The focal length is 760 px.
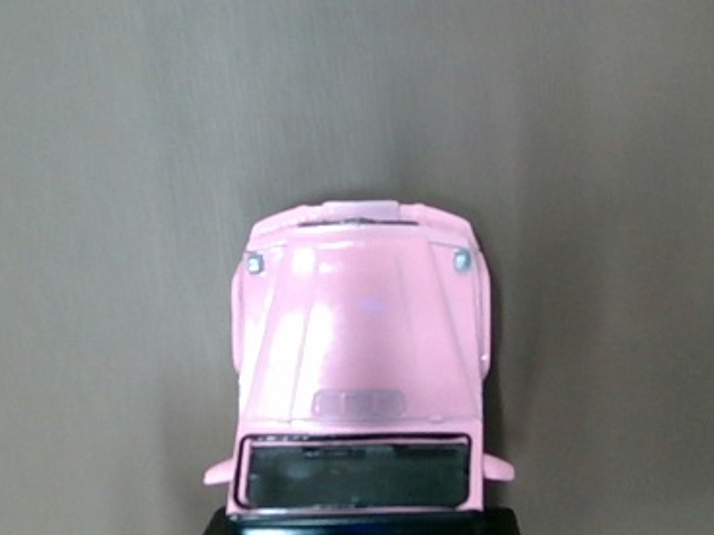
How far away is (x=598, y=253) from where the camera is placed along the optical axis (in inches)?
6.52

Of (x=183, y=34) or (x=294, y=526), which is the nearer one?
(x=294, y=526)

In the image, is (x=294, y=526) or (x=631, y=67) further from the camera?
(x=631, y=67)

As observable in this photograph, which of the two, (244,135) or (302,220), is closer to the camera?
(302,220)

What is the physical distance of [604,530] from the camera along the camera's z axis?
0.172 m

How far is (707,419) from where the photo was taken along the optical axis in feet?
0.550

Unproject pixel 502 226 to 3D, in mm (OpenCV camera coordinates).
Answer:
(33, -9, 166)

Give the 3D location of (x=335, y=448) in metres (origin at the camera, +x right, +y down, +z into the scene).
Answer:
(-0.004, 0.031, 0.132)

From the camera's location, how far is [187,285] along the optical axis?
0.173 m

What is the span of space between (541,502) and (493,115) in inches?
3.52

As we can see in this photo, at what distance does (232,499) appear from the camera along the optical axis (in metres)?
0.129

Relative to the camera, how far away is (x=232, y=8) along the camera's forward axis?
165 millimetres

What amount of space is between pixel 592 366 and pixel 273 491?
0.262 feet

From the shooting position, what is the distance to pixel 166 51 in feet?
0.549

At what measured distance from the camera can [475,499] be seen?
127 mm

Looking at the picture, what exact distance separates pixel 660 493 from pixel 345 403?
85 mm

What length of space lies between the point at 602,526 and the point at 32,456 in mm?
133

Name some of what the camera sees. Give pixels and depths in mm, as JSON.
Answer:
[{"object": "jeep", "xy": [357, 351], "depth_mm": 137}]
